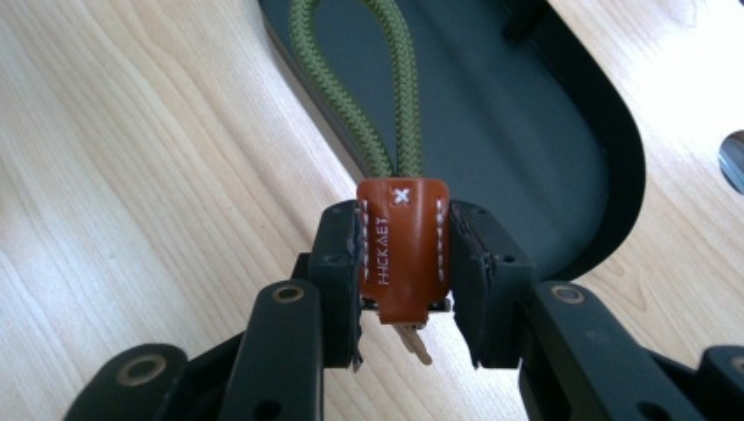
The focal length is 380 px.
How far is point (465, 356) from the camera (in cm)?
22.6
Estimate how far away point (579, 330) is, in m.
0.061
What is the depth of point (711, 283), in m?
0.247
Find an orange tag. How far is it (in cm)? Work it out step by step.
Pixel: (404, 204)
Edges: (402, 178), (402, 323)
Apparent span = 323 - 178 = 145 px
Physical span ≈ 3.7 cm
Distance = focal length * physical span / apparent span = 380 * 3.7 / 145 = 9.7 cm
